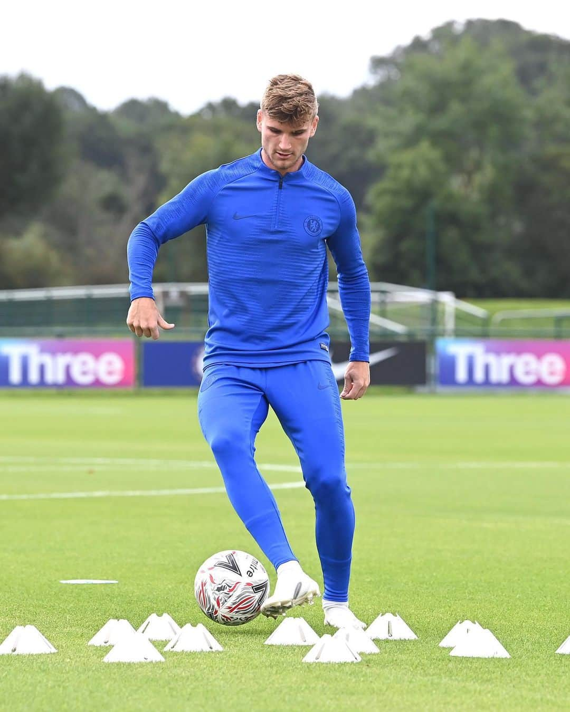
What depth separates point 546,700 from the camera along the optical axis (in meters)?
9.41

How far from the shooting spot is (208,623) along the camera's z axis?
12844mm

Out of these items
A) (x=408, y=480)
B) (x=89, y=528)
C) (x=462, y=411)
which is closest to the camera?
(x=89, y=528)

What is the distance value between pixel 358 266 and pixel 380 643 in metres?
2.11

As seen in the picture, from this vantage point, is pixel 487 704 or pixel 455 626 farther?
pixel 455 626

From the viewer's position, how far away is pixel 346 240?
41.9ft

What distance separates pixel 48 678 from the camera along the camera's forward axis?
10.00 m

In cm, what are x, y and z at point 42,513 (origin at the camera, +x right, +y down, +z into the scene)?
(-192, 125, 2287)

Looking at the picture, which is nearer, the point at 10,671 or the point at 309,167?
the point at 10,671

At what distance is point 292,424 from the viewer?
39.9ft

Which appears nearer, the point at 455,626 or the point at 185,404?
the point at 455,626

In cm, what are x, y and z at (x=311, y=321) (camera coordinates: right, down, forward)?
(11, -15, 1253)

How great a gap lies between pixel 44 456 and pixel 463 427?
13117 millimetres

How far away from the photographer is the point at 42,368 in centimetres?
6994

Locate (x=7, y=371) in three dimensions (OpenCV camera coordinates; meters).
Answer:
(-6.71, 0.38, 69.94)

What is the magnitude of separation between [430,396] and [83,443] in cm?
2987

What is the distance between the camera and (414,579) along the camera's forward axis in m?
15.8

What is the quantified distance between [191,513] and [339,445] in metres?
10.7

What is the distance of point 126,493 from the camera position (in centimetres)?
2625

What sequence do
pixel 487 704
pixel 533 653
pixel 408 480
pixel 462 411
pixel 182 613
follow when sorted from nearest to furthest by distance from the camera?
pixel 487 704 → pixel 533 653 → pixel 182 613 → pixel 408 480 → pixel 462 411

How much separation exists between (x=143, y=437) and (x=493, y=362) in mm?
29730

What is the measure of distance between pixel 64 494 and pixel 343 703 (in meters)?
17.1

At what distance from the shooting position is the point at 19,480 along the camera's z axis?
29.0 metres
